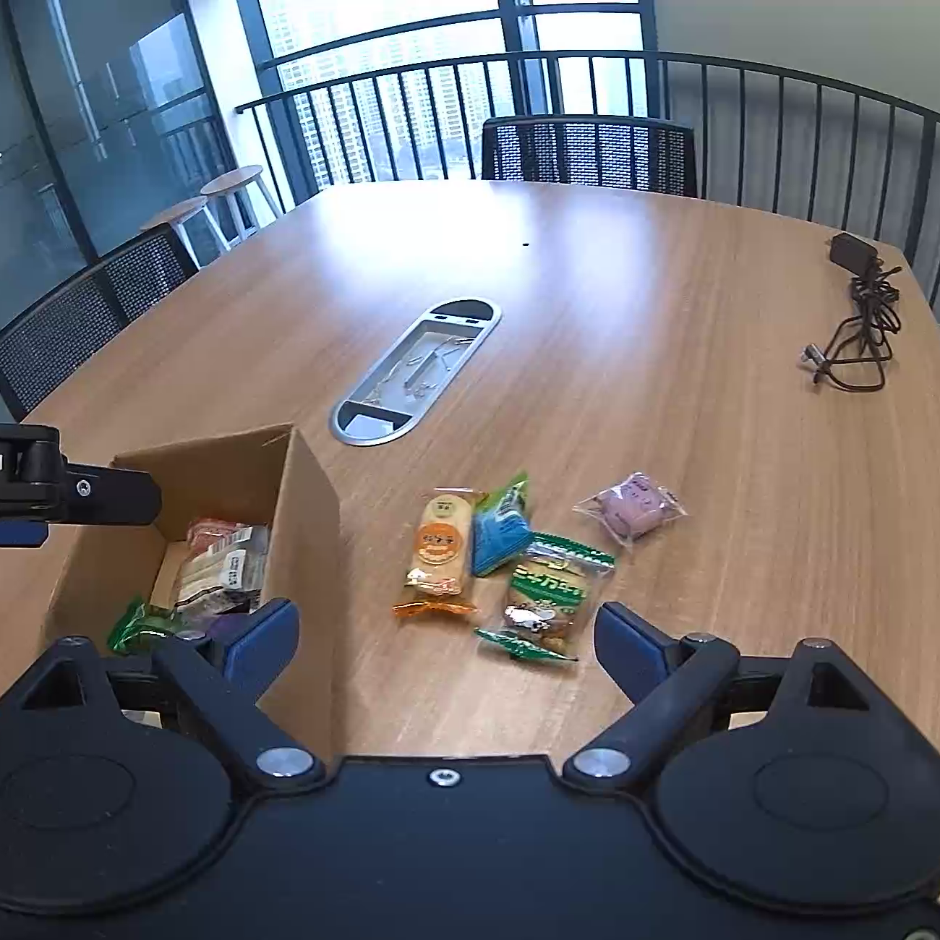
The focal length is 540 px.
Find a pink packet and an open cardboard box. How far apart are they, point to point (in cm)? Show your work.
Pink packet: pixel (630, 502), depth ≈ 34.1 cm
Open cardboard box: pixel (306, 520), depth ≈ 31.3 cm
Difference across the image ≈ 20.4 cm
Depth difference = 34.1 - 31.3 = 2.8 cm
Straight-line distance = √(difference across the image² + depth difference²) = √(20.4² + 2.8²) = 20.6 cm
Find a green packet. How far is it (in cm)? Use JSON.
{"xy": [549, 596], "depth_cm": 30.9}
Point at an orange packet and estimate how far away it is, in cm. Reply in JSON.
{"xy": [438, 553], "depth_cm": 34.1}
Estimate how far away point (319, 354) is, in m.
0.582
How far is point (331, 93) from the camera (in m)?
1.723
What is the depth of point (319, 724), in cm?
26.2
